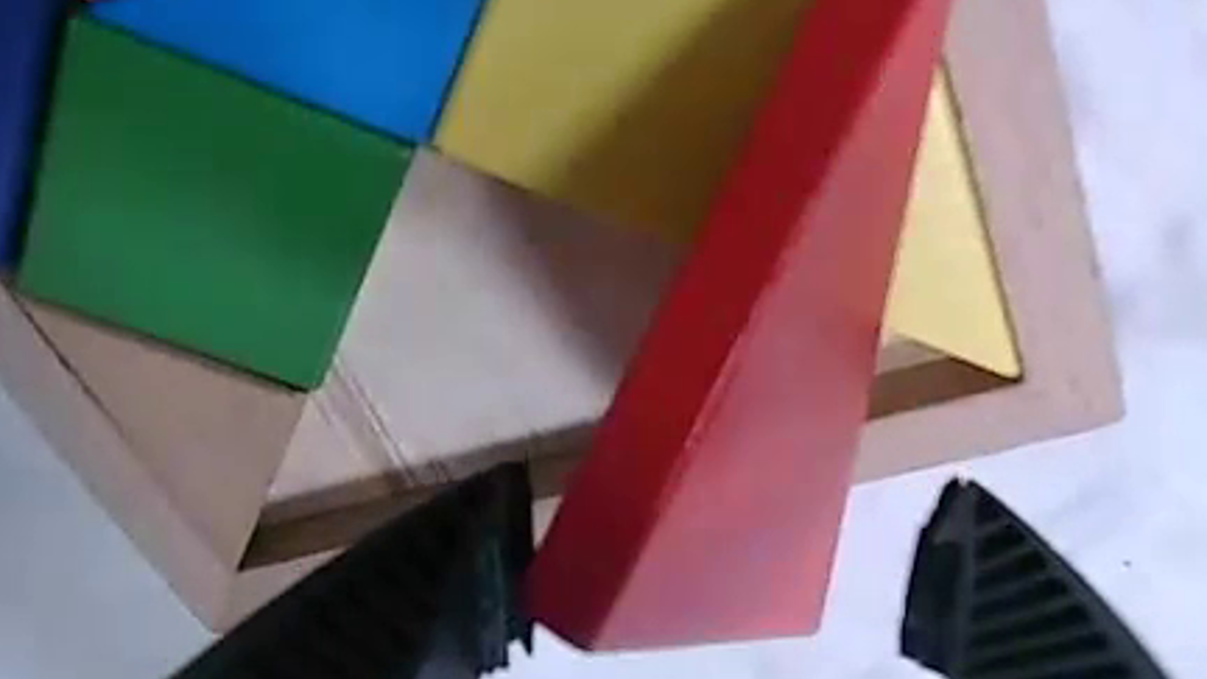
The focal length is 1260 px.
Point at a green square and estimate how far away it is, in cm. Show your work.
Position in the image: (208, 219)
Endpoints: (43, 150), (362, 277)
Size in the image = √((362 − 43)² + (277 − 150)²) = 343 px
Physical size ≈ 3.2 cm
Distance from the camera = focal length × physical size / size in the image = 1260 × 3.2 / 343 = 11.8 cm
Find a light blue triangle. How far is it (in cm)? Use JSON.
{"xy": [342, 9], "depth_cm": 11.1}
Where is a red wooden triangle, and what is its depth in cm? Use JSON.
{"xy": [697, 428], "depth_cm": 10.2}
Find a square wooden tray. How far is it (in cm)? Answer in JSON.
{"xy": [238, 479], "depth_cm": 15.1}
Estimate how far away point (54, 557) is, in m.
0.177
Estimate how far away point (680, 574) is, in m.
0.112
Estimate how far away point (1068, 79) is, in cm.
12.3
